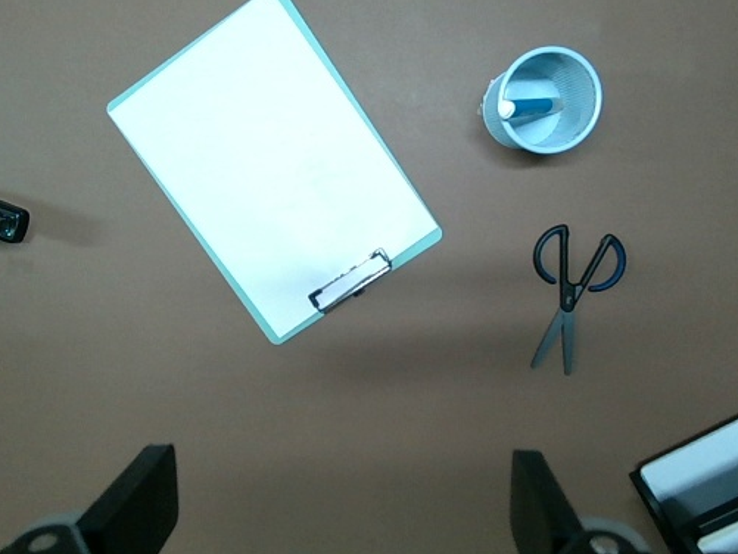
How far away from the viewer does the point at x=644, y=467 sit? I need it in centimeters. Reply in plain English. I'd say 62.3 cm.
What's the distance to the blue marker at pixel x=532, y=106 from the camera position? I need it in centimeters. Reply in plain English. Estimated at 52.5 cm.
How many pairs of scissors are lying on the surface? Just one pair
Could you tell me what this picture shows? A robot gripper's view of a brown surface holding a clipboard with blank paper, a pair of scissors, a light blue cup with a marker in it, and dark objects partly in view at the left and right edges.
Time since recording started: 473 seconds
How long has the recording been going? 473 seconds
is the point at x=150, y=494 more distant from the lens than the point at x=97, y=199 no
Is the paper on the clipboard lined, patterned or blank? Blank
